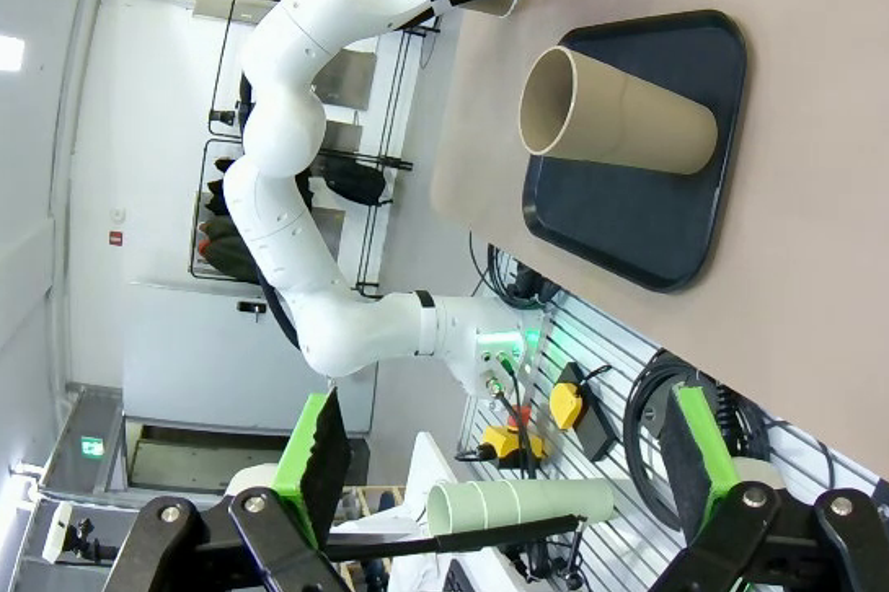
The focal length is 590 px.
### If this photo were printed and then turned round through a full circle, which side would the cup be on, right or left?
right

### To get the cup centred in the shot as soon as possible, should the camera turn left or right?
right

